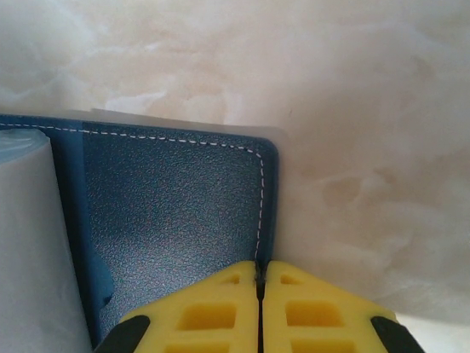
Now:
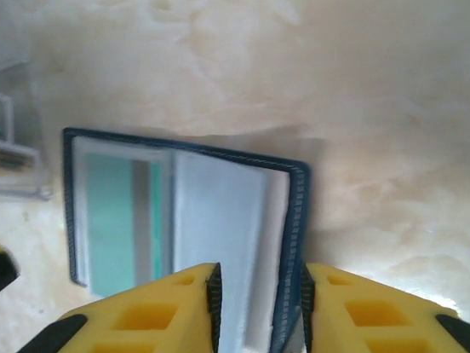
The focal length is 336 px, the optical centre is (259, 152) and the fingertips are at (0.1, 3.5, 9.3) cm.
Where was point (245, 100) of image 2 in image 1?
[127, 37]
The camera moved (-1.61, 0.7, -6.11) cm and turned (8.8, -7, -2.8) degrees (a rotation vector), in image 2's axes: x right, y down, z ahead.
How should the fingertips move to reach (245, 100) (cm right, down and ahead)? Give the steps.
Same point in image 1: (127, 37)
Lens distortion: small
Corrected for the turn = (127, 37) rotated by (-8.8, 7, 2.8) degrees = (181, 91)
Disparity in x = 181 - 245 = -64 px
Pixels from centre = 181 - 259 = -78 px
Depth = (focal length * move right - pixels from centre * move ahead) / disparity = (336 * (-1.61) - (-78) * (-6.11)) / (-64) = (-540.96 - 476.58) / (-64) = -1017.54 / (-64) = 15.9 cm
Right of the camera = (x - centre x) * depth / focal length = (245 - 259) * 15.9 / 336 = -0.7 cm
Down from the camera = (y - centre y) * depth / focal length = (100 - 152) * 15.9 / 336 = -2.5 cm
From the fingertips = (right, down, depth) - fingertips = (-0.7, -2.5, 15.9) - (0.1, 3.5, 9.3) = (-0.8, -6.0, 6.6) cm
Between the fingers? no
